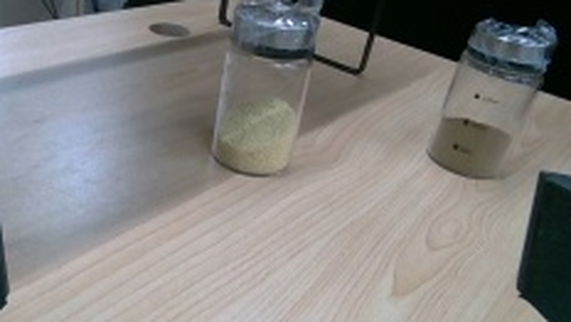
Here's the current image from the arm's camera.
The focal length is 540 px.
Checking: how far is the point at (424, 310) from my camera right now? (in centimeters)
32.3 centimeters
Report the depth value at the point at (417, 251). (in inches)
14.6 inches
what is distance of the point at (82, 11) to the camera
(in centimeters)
181.0 centimeters
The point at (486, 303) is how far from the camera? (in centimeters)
34.0 centimeters
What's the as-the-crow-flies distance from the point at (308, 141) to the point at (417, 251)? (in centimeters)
15.2 centimeters
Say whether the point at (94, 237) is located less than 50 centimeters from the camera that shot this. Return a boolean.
true
